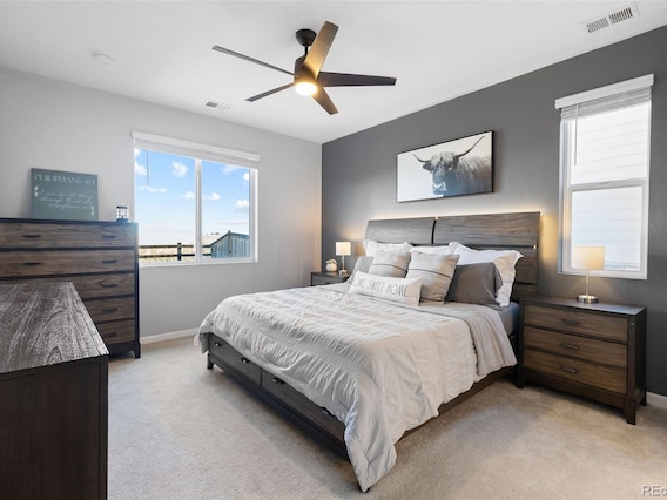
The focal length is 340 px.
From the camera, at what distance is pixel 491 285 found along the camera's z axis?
2.91 m

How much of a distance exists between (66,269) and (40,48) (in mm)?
1885

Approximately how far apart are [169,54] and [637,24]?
367cm

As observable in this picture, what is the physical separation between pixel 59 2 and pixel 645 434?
479 centimetres

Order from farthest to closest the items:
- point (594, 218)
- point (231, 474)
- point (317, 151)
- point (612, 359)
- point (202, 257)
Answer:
point (317, 151), point (202, 257), point (594, 218), point (612, 359), point (231, 474)

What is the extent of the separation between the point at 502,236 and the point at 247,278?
10.9 feet

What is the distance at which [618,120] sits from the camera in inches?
108

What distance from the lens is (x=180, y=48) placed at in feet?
9.43

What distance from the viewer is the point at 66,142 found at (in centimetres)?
356

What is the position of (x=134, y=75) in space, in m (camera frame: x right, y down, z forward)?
(-1.92, -1.69, 3.36)

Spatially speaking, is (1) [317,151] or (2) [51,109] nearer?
(2) [51,109]

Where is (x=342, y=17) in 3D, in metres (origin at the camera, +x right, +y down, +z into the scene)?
(0.07, -1.66, 2.44)

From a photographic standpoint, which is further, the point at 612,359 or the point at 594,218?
the point at 594,218

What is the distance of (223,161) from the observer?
461 cm

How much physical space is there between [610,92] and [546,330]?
1980mm

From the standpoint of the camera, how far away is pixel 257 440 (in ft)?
6.99

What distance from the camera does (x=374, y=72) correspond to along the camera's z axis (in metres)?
3.23

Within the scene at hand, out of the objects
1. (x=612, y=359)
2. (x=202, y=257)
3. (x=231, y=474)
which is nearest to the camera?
(x=231, y=474)

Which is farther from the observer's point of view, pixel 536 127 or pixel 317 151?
pixel 317 151

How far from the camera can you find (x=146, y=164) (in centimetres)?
411

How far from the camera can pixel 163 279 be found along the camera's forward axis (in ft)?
13.7

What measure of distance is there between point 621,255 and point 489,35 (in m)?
2.04

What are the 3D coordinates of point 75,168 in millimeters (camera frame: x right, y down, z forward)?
(-2661, -844, 3617)
